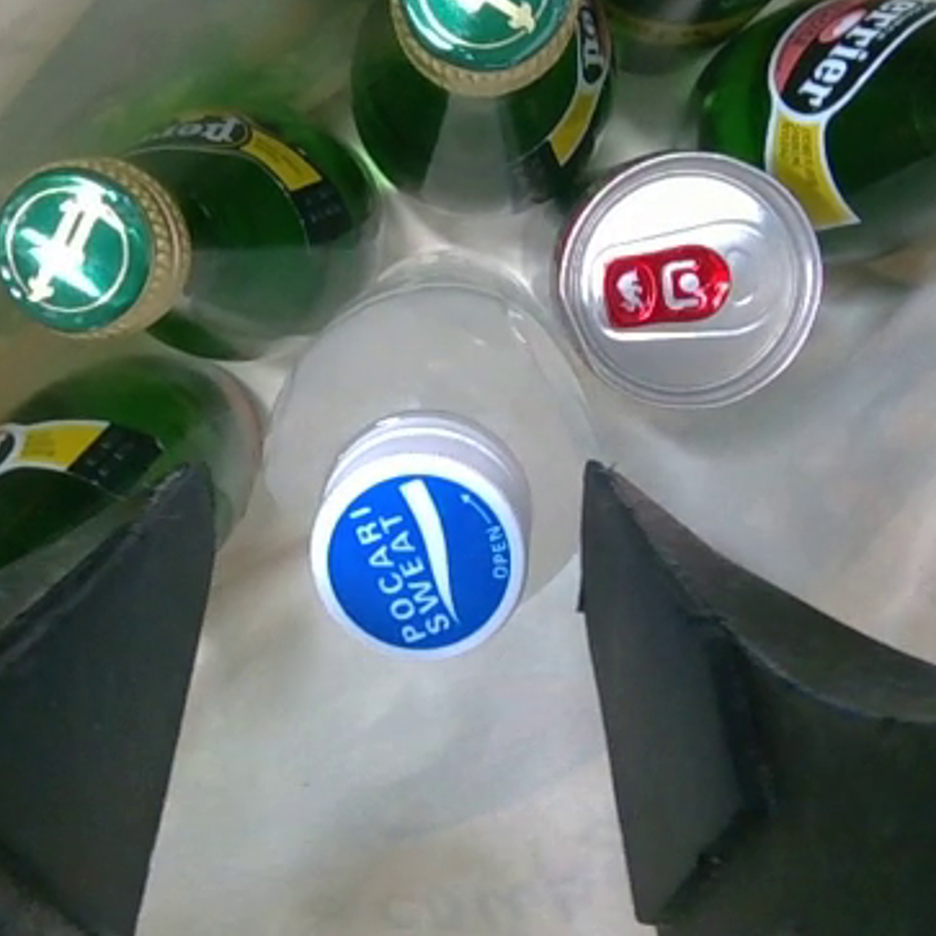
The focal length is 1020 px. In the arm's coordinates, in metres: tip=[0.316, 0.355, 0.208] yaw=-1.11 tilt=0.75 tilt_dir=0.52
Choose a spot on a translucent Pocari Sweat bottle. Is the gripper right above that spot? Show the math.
Translucent Pocari Sweat bottle: at (426, 452)
Spot straight below the gripper: (390, 488)
Error right in the image ~ 0.006 m
Error up in the image ~ 0.008 m
Image right, in the arm's axes = (cos(yaw), sin(yaw)) = (cos(-1.11), sin(-1.11)) = (0.445, -0.896)
Image up, in the arm's axes = (-sin(yaw), cos(yaw)) = (0.896, 0.445)
Move = error right * image right + error up * image up = 0.006 * (0.445, -0.896) + 0.008 * (0.896, 0.445) = (0.010, -0.002) m
New position = tip + move = (0.316, 0.355) + (0.010, -0.002) = (0.326, 0.353) m
Distance to move = sqrt(0.010**2 + (-0.002)**2) = 0.010 m
Lined up (within 0.02 m)? 0.010 < 0.02, so yes
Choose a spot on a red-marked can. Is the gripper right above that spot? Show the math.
Red-marked can: at (692, 259)
Spot straight below the gripper: (390, 488)
Error right in the image ~ 0.054 m
Error up in the image ~ 0.032 m
Image right, in the arm's axes = (cos(yaw), sin(yaw)) = (cos(-1.11), sin(-1.11)) = (0.445, -0.896)
Image up, in the arm's axes = (-sin(yaw), cos(yaw)) = (0.896, 0.445)
Move = error right * image right + error up * image up = 0.054 * (0.445, -0.896) + 0.032 * (0.896, 0.445) = (0.053, -0.034) m
New position = tip + move = (0.316, 0.355) + (0.053, -0.034) = (0.369, 0.321) m
Distance to move = sqrt(0.053**2 + (-0.034)**2) = 0.063 m
Lined up (within 0.02 m)? 0.063 >= 0.02, so no
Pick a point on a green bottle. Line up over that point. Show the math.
Green bottle: at (107, 431)
Spot straight below the gripper: (390, 488)
Error right in the image ~ -0.078 m
Error up in the image ~ -0.011 m, ignoring height (the point only appears above the landing spot because of the viewpoint)
Image right, in the arm's axes = (cos(yaw), sin(yaw)) = (cos(-1.11), sin(-1.11)) = (0.445, -0.896)
Image up, in the arm's axes = (-sin(yaw), cos(yaw)) = (0.896, 0.445)
Move = error right * image right + error up * image up = -0.078 * (0.445, -0.896) + (-0.011) * (0.896, 0.445) = (-0.045, 0.065) m
New position = tip + move = (0.316, 0.355) + (-0.045, 0.065) = (0.271, 0.420) m
Distance to move = sqrt((-0.045)**2 + 0.065**2) = 0.079 m
Already lined up (within 0.02 m)? 0.079 >= 0.02, so no
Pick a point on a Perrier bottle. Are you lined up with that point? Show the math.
Perrier bottle: at (885, 99)
Spot straight below the gripper: (390, 488)
Error right in the image ~ 0.087 m
Error up in the image ~ 0.062 m
Image right, in the arm's axes = (cos(yaw), sin(yaw)) = (cos(-1.11), sin(-1.11)) = (0.445, -0.896)
Image up, in the arm's axes = (-sin(yaw), cos(yaw)) = (0.896, 0.445)
Move = error right * image right + error up * image up = 0.087 * (0.445, -0.896) + 0.062 * (0.896, 0.445) = (0.094, -0.050) m
New position = tip + move = (0.316, 0.355) + (0.094, -0.050) = (0.410, 0.305) m
Distance to move = sqrt(0.094**2 + (-0.050)**2) = 0.106 m
Lined up (within 0.02 m)? 0.106 >= 0.02, so no
